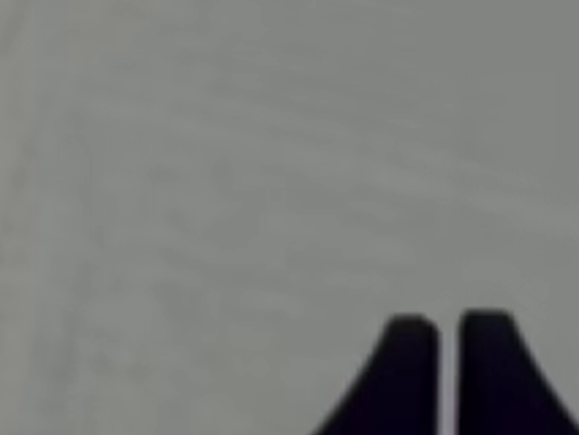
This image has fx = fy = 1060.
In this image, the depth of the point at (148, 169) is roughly 32.9 centimeters.
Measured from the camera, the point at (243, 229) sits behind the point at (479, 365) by 21.9 centimeters.
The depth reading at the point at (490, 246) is 32.5 centimeters.
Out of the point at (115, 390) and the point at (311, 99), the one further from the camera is the point at (311, 99).
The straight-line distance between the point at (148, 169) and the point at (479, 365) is 23.9 centimeters.
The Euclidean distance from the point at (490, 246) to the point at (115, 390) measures 12.4 centimeters.
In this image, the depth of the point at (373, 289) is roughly 31.1 centimeters.
